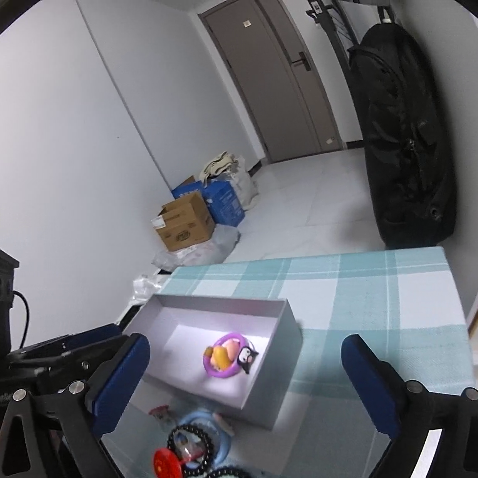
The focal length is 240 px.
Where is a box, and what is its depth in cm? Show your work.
Pixel: (183, 223)
Edge pixels: (159, 235), (208, 211)
Apparent span = √((208 - 159)² + (235 - 211)²) = 55 px
Physical span ≈ 29.1 cm
Distance = focal length · physical span / apparent span = 240 · 29.1 / 55 = 127.0 cm
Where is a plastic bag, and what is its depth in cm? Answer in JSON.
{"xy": [213, 251], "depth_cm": 117.5}
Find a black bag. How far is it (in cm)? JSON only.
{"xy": [408, 157], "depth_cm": 27.3}
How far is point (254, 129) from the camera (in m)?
2.22
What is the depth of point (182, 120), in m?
1.44
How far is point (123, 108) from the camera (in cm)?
100.7
